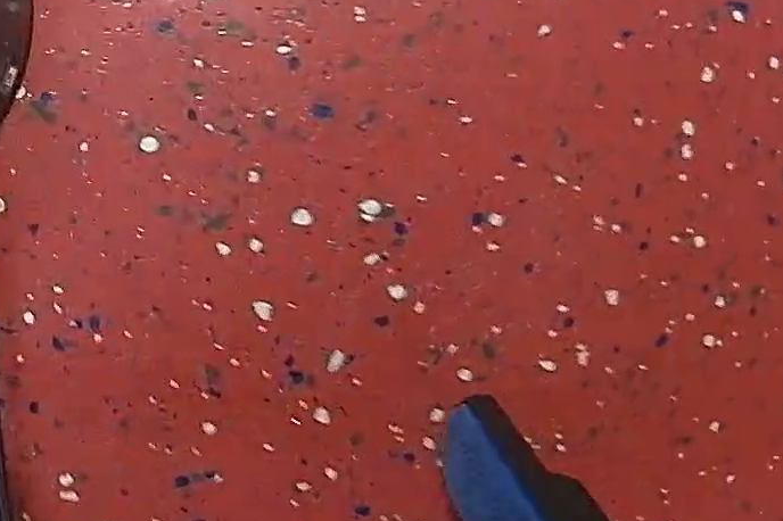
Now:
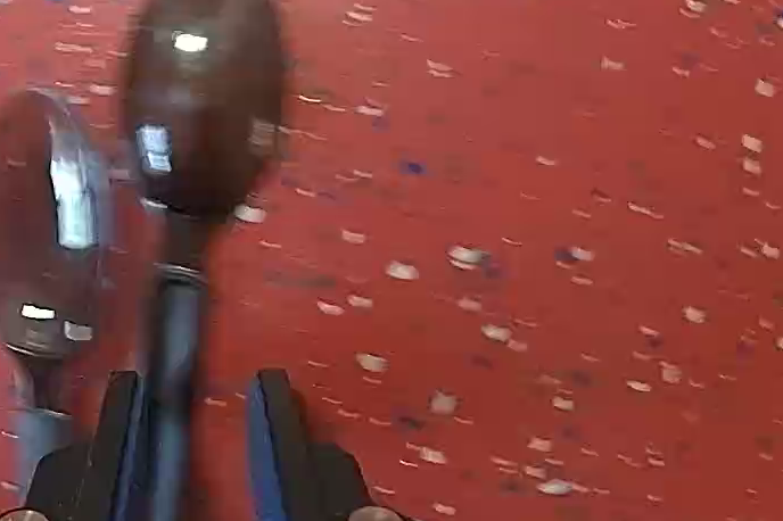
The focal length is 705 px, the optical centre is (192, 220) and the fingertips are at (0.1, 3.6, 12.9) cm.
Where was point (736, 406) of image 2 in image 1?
[652, 399]
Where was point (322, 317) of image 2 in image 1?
[215, 257]
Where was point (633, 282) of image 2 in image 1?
[549, 256]
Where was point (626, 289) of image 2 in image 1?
[542, 262]
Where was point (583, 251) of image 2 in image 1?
[499, 218]
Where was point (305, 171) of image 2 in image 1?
[211, 105]
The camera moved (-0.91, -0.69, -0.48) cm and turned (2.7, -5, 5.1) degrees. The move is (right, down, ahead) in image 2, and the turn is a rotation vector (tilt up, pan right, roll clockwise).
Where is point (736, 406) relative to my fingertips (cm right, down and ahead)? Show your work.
Match in image 1: (652, 399)
Lens distortion: too large to triangulate
Depth ≈ 11.9 cm
Right of the camera ≈ 12.3 cm
Down from the camera ≈ 4.2 cm
Offset = (right, down, depth) - fingertips = (12.3, 4.2, 11.9) - (0.1, 3.6, 12.9) = (12.2, 0.6, -1.0) cm
Between the fingers? no
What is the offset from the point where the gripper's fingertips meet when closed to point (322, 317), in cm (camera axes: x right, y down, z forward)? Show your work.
Match in image 1: (215, 257)
Lens distortion: small
With the camera's turn undone = (215, 257) rotated by (-2.7, 5, -5.1) degrees = (282, 286)
Parallax in x = 282 - 322 = -40 px
Pixels from centre = 282 - 192 = 90 px
Depth = (focal length * move right - pixels from centre * move ahead) / parallax = (705 * (-0.91) - 90 * (-0.48)) / (-40) = (-641.55 - (-43.2)) / (-40) = -598.35 / (-40) = 15.0 cm
Right of the camera = (x - centre x) * depth / focal length = (322 - 192) * 15.0 / 705 = 2.8 cm
Down from the camera = (y - centre y) * depth / focal length = (317 - 220) * 15.0 / 705 = 2.1 cm
Offset = (right, down, depth) - fingertips = (2.8, 2.1, 15.0) - (0.1, 3.6, 12.9) = (2.7, -1.5, 2.1) cm
Between the fingers? no
